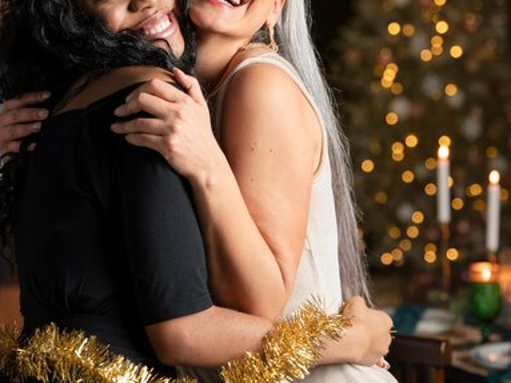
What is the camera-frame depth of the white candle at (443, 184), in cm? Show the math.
Edges: (443, 144), (444, 224)
Physical size across the line of sight ≈ 21.8 cm
Apparent size = √((444 - 443)² + (224 - 144)²) = 80 px
Focal length ≈ 1280 px
Depth = focal length · physical size / apparent size = 1280 · 21.8 / 80 = 348.8 cm
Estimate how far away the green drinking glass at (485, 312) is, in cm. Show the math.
Edges: (483, 282), (487, 341)
Physical size across the line of sight ≈ 14.8 cm
Apparent size = √((487 - 483)² + (341 - 282)²) = 59 px
Depth = focal length · physical size / apparent size = 1280 · 14.8 / 59 = 321.1 cm
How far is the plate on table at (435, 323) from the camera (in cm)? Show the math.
Edges: (417, 323), (456, 323)
Physical size across the line of sight ≈ 10.8 cm
Apparent size = 456 - 417 = 39 px
Depth = focal length · physical size / apparent size = 1280 · 10.8 / 39 = 354.5 cm
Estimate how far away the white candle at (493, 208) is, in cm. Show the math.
Edges: (494, 169), (492, 257)
Physical size across the line of sight ≈ 23.7 cm
Apparent size = √((494 - 492)² + (257 - 169)²) = 88 px
Depth = focal length · physical size / apparent size = 1280 · 23.7 / 88 = 344.7 cm
